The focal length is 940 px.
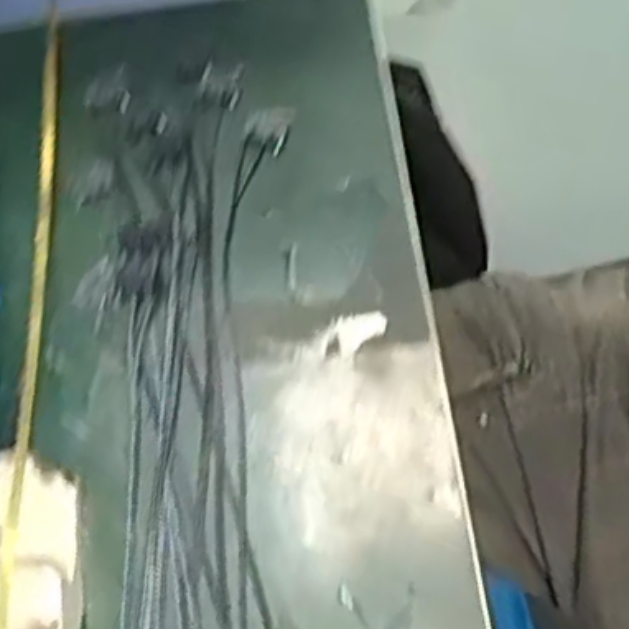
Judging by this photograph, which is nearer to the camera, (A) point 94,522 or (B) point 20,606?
(B) point 20,606

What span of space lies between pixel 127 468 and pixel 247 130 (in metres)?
0.159

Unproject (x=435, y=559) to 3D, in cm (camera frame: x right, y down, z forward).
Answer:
(4.8, 9.6, 38.0)

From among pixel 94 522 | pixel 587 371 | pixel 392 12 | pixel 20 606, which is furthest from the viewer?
pixel 392 12

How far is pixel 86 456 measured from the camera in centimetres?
39.2

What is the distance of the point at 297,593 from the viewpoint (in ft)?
1.244

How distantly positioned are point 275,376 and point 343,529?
2.68 inches

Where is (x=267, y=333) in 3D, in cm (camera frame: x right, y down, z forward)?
(-2.0, 0.8, 40.6)

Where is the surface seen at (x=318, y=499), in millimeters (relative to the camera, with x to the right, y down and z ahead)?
(2, 75, 388)

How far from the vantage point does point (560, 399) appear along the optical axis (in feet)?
1.820

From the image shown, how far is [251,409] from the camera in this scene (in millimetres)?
399

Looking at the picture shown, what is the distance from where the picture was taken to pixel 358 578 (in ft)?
1.248

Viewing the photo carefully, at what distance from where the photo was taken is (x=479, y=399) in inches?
22.11

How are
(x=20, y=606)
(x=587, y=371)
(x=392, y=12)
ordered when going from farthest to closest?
(x=392, y=12), (x=587, y=371), (x=20, y=606)

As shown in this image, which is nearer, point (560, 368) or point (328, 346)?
point (328, 346)

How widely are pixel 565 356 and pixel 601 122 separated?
0.943 metres

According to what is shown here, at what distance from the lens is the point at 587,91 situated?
137.8 cm

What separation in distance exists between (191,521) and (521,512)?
0.246 metres

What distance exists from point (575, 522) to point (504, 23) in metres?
0.948

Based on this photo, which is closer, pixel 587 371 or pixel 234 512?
pixel 234 512

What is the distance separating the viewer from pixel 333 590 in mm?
380

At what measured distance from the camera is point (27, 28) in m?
0.446

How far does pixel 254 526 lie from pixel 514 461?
0.730 feet
